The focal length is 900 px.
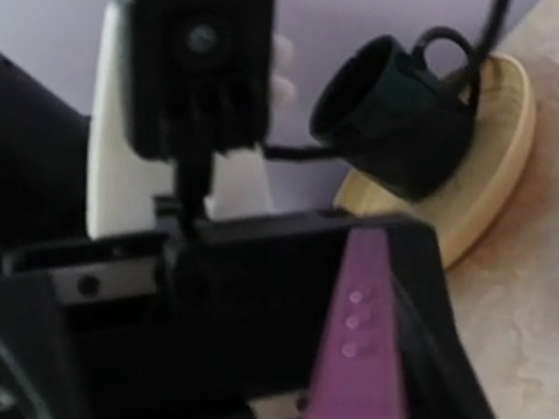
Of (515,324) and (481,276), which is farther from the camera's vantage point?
(481,276)

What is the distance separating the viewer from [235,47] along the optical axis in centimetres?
21.0

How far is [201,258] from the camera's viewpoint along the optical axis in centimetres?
22.8

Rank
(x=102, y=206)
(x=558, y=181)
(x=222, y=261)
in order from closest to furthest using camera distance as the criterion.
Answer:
(x=222, y=261) < (x=102, y=206) < (x=558, y=181)

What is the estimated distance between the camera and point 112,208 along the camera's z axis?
276mm

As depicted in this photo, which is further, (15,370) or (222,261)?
(222,261)

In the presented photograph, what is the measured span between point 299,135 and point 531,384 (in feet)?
1.27

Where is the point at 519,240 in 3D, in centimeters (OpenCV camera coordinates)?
(13.7, 1.9, 50.9)

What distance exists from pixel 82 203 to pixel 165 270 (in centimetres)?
7.5

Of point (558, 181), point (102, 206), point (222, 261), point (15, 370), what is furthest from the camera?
point (558, 181)

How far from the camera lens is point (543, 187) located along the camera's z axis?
20.48 inches

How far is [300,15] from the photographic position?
71.9cm

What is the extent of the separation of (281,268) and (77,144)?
102 mm

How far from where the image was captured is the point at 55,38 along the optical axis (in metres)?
0.72

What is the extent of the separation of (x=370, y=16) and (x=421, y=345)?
1.808 feet

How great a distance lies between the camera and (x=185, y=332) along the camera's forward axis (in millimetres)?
236

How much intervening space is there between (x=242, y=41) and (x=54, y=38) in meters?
0.55

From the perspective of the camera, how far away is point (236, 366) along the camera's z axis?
0.24 metres

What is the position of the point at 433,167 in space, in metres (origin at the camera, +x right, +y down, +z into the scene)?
(0.104, -0.028, 0.605)

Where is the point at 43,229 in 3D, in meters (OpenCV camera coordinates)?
(-0.078, 0.007, 0.296)

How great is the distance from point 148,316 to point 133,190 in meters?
0.05

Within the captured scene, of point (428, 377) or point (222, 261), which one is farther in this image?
point (222, 261)

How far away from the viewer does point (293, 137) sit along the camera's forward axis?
2.526 feet
